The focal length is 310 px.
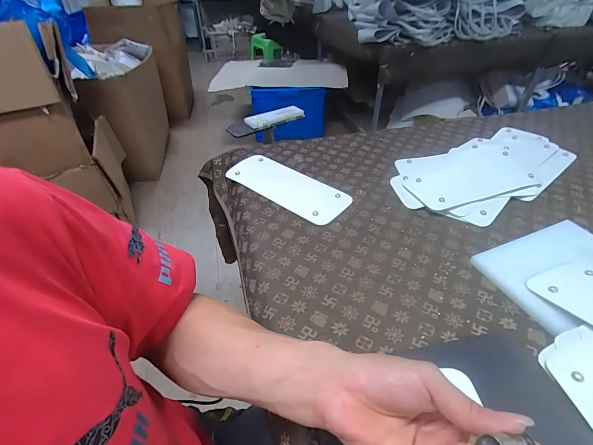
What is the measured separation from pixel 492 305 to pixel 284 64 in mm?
2469

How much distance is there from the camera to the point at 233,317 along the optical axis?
1.079ft

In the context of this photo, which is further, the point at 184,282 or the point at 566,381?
the point at 566,381

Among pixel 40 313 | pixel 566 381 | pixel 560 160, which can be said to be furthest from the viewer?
pixel 560 160

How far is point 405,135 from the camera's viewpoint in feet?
2.86

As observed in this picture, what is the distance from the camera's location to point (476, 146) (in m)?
0.80

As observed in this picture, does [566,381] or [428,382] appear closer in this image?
[428,382]

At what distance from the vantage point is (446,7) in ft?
5.96

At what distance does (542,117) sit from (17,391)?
127.1 cm

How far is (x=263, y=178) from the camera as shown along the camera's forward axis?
72.9 centimetres

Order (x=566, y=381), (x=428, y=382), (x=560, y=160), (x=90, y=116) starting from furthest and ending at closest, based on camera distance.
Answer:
(x=90, y=116)
(x=560, y=160)
(x=566, y=381)
(x=428, y=382)

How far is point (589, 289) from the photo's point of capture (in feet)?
1.48

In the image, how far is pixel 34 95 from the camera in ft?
3.35

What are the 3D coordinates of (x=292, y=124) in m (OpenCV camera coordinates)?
(-0.013, -0.330, 1.054)

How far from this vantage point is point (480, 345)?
0.42 m

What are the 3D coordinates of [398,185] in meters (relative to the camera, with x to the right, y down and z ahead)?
(0.229, -0.082, 0.699)

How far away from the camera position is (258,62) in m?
2.54

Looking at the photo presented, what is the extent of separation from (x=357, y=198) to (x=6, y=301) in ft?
1.92

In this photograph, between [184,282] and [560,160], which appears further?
[560,160]

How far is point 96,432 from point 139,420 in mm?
44

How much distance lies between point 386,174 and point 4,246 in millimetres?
688

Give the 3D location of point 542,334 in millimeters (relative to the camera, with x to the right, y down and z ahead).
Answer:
(339, 154, 430)

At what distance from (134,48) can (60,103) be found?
952mm
